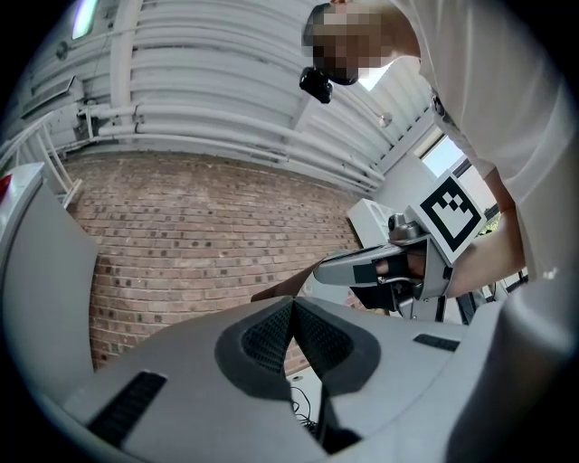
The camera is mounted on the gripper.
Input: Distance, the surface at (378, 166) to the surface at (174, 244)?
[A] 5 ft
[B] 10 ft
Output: [B] 10 ft
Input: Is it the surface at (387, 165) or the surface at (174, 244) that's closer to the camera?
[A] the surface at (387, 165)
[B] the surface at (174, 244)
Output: [B] the surface at (174, 244)
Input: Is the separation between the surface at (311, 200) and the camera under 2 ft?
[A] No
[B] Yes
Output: [A] No
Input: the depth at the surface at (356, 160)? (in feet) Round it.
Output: 5 ft
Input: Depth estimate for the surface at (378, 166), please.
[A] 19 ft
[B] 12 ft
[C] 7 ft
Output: [C] 7 ft
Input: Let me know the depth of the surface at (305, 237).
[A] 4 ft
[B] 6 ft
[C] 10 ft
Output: [A] 4 ft
